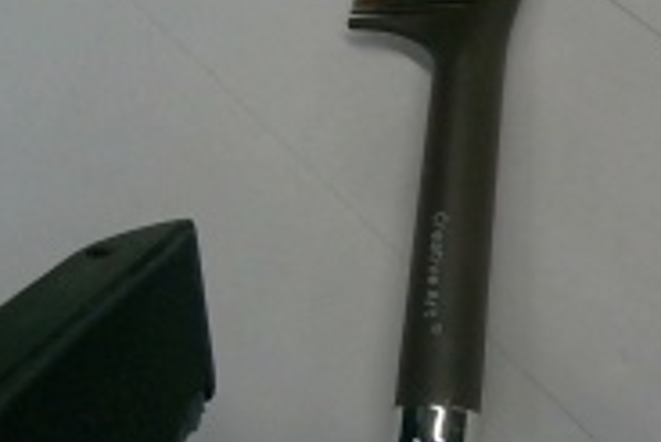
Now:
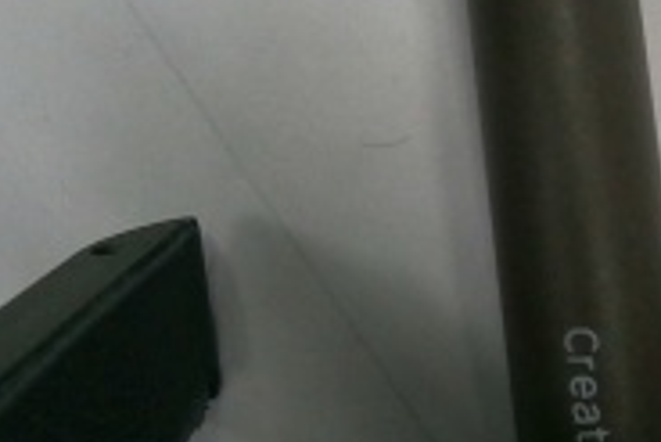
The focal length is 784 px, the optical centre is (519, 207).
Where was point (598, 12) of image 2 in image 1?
[496, 103]
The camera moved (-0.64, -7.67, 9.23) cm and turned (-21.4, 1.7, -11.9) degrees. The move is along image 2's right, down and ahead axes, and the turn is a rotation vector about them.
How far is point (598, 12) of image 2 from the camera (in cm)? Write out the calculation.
Match in image 1: (496, 103)
Lens distortion: small
Corrected for the turn = (496, 103) rotated by (21.4, -1.7, 11.9) degrees = (526, -230)
Shift in y = -230 - 12 = -242 px
Pixels from centre = -230 - 207 = -437 px
Depth = (focal length · move down - pixels from centre · move ahead) / shift = (784 · (-7.67) - (-437) · 9.23) / (-242) = (-6013.28 - (-4033.51)) / (-242) = -1979.77 / (-242) = 8.2 cm
